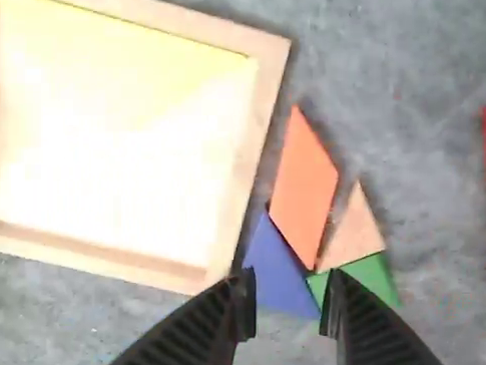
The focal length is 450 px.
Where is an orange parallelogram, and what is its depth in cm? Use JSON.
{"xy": [304, 187], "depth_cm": 19.3}
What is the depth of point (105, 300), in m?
0.226
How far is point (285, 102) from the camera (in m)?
0.187
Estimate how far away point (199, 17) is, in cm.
16.6
